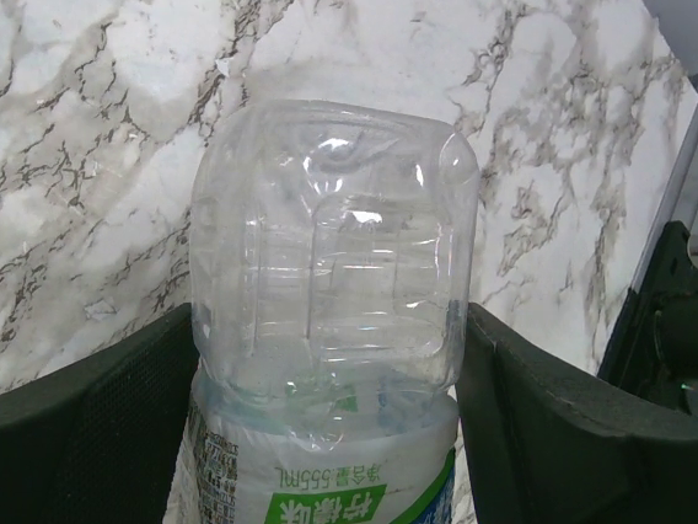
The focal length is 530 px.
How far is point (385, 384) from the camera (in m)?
0.115
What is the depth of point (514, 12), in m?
0.376
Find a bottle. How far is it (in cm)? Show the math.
Pixel: (333, 198)
Edges: (193, 313), (462, 330)
Size in pixels = √((462 − 193)² + (330 − 313)²) = 270 px
Real size ≈ 6.3 cm
Depth = focal length × real size / size in pixels = 530 × 6.3 / 270 = 12.4 cm
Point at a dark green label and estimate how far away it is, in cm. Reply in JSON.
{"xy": [301, 512], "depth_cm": 10.3}
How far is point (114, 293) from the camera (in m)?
0.211
